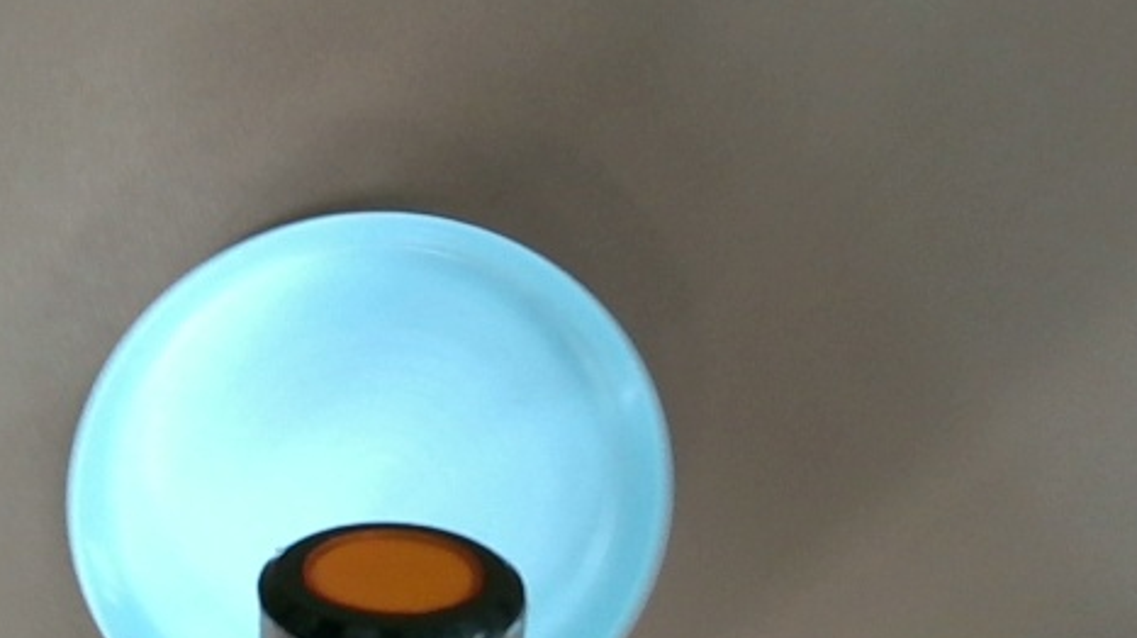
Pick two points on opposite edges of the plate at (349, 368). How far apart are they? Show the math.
Actual span ~ 18.7 cm
Edge pixels: (70, 490), (667, 438)
Span in pixels = sqrt((667 - 70)**2 + (490 - 438)**2) = 599 px
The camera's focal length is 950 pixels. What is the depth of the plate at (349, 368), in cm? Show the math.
Depth = focal length * actual span / span in pixels = 950 * 18.7 / 599 = 29.7 cm
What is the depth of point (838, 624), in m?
0.357
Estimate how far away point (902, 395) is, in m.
0.335
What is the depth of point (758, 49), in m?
0.293
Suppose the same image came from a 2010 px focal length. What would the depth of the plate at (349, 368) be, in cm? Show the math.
Depth = focal length * actual span / span in pixels = 2010 * 18.7 / 599 = 62.7 cm
